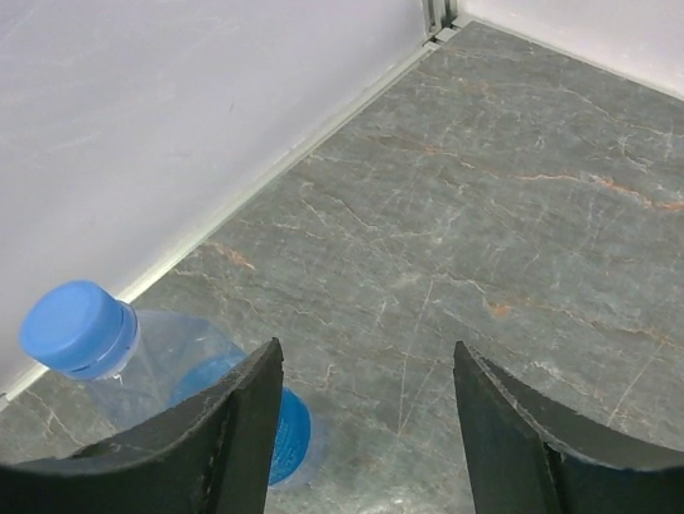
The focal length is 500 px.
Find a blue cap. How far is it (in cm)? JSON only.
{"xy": [78, 330], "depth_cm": 16.7}
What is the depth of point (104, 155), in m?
0.441
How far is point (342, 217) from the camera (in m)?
0.455
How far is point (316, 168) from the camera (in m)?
0.494
